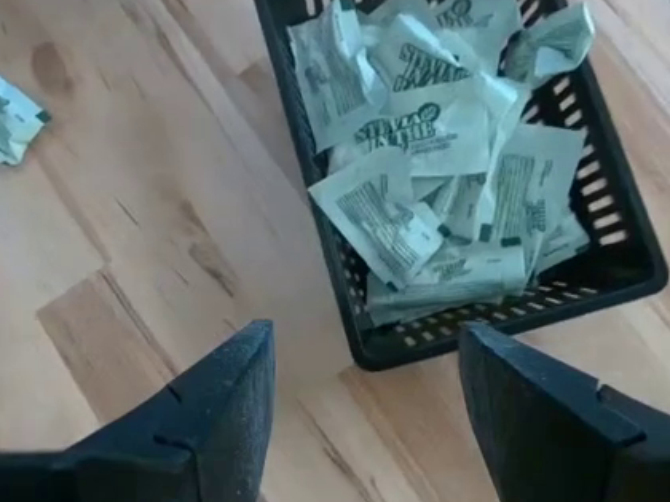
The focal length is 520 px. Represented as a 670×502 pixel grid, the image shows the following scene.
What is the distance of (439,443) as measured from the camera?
226 millimetres

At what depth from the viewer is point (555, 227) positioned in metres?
0.205

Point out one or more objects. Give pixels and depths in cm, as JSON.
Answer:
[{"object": "tray", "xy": [354, 346], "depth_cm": 17.8}]

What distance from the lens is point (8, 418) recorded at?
0.232m

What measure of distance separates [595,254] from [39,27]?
0.921ft

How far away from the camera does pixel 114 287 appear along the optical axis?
23.9 centimetres

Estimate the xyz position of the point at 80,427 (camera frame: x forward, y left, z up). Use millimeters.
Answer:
(231, 115, -80)

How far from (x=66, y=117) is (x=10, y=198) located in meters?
0.047

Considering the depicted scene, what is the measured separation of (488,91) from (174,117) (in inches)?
5.76

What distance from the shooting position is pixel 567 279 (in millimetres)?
208

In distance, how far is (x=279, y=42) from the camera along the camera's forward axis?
0.205 m

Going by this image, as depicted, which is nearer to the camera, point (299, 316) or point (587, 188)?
point (587, 188)

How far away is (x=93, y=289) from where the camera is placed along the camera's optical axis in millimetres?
239

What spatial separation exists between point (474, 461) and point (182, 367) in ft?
0.442

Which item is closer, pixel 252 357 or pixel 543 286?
pixel 252 357

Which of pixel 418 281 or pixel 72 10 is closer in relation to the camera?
pixel 418 281

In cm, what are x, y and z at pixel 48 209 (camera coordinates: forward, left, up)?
(24.5, 13.7, 2.0)

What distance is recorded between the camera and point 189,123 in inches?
9.81
